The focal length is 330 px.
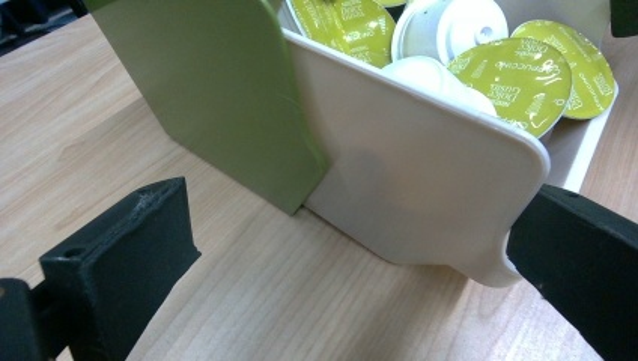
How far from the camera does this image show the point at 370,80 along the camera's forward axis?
0.08 metres

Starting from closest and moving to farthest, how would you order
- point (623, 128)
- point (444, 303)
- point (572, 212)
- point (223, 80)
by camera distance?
1. point (572, 212)
2. point (223, 80)
3. point (444, 303)
4. point (623, 128)

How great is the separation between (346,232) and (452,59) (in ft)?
0.34

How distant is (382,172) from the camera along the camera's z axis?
100mm

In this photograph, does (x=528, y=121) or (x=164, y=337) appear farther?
(x=164, y=337)

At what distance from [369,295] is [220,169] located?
4.76 inches

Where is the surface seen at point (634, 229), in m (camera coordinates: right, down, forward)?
(0.060, 0.009, 0.062)

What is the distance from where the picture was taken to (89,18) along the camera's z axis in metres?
0.36

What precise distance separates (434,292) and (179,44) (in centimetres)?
16.0

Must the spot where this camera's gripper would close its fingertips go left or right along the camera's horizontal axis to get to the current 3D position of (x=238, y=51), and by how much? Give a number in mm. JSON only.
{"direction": "left", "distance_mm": 36}

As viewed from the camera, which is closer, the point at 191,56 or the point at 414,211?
the point at 414,211

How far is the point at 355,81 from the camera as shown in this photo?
80 millimetres

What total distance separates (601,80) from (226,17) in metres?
0.17

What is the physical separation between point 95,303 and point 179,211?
0.094ft

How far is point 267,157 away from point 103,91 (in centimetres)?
21.7

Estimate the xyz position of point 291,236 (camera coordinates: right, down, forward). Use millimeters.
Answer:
(-16, 32, 185)

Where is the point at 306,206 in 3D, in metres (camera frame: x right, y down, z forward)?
(-0.007, 0.015, 0.189)

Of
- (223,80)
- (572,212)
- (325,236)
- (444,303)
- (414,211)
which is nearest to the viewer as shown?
(572,212)

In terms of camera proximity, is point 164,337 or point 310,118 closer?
point 310,118

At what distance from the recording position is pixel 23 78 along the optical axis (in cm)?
30.1

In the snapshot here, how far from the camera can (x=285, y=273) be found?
173 millimetres

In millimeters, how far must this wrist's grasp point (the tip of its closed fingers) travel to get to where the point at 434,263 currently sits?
50

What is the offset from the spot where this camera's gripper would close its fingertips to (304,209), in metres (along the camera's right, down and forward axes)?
(-0.018, 0.010, 0.081)

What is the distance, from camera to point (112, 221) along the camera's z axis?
0.212 ft

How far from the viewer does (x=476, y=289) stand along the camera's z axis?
0.16 metres

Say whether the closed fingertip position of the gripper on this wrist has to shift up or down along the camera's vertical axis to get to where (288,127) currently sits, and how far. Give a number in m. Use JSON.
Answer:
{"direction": "up", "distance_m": 0.027}

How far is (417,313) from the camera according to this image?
0.16m
